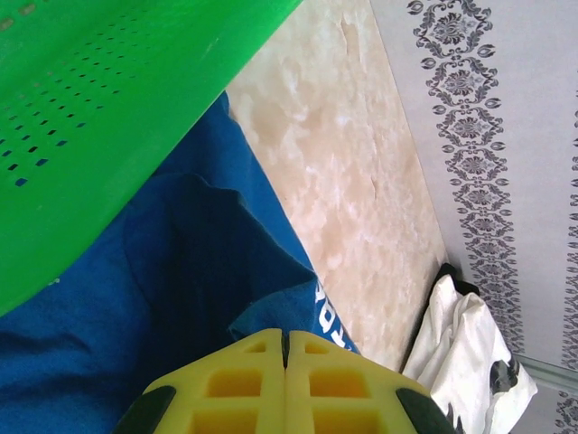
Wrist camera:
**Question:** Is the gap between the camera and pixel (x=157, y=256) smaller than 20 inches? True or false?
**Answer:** True.

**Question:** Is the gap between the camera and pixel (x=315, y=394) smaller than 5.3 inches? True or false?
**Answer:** True.

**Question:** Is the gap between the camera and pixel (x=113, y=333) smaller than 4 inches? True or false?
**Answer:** False.

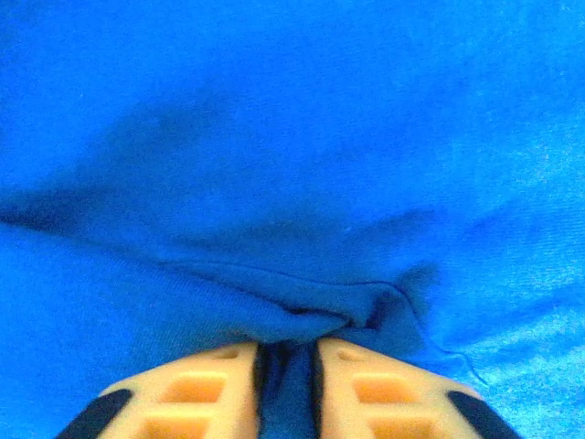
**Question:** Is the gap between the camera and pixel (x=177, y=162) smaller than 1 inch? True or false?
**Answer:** False.

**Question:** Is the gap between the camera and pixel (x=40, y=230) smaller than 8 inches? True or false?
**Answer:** True.

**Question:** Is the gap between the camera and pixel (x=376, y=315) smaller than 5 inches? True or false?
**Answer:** True.

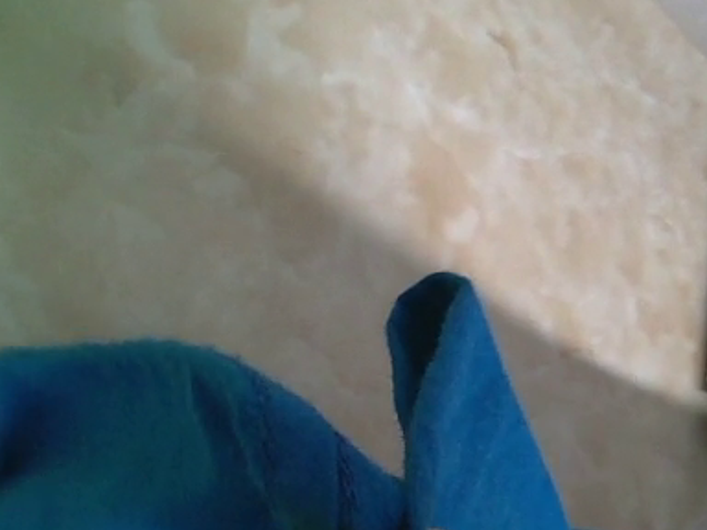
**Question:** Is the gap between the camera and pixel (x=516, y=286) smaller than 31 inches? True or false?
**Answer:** True.

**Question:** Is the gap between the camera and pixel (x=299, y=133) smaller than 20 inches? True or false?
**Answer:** True.

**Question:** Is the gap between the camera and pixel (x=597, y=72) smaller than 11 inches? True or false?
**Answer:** False.

